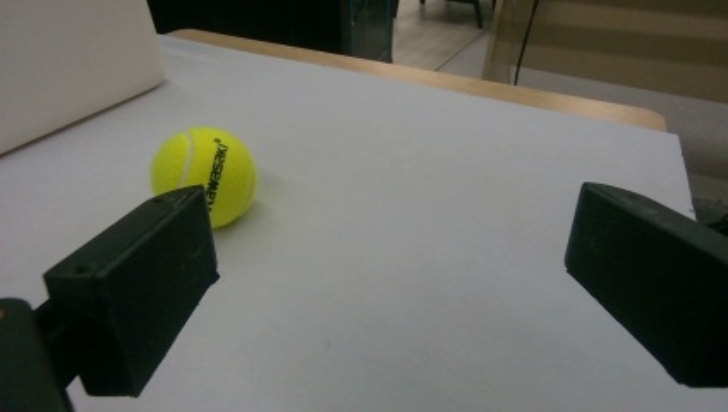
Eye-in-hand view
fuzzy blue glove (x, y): No fuzzy blue glove visible.
depth reading for the point at 248,213 (cm): 27
depth reading for the ball at 205,175 (cm): 22
